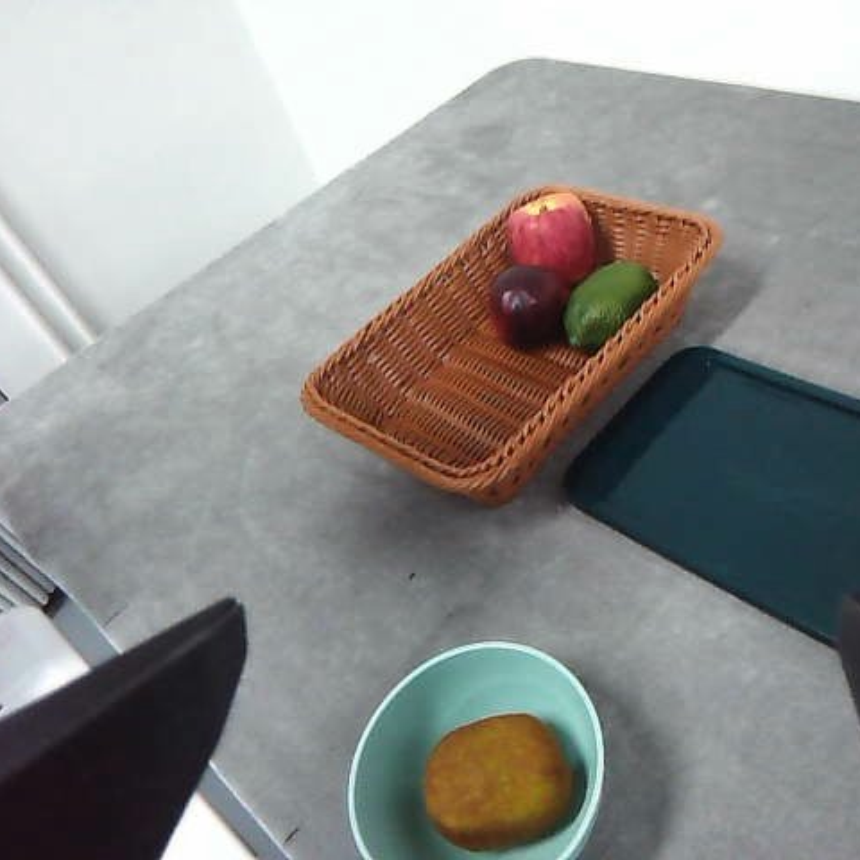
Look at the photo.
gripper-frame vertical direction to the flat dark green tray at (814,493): down
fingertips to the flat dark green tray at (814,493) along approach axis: 33.4 centimeters
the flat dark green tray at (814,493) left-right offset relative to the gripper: right: 16.3 centimeters
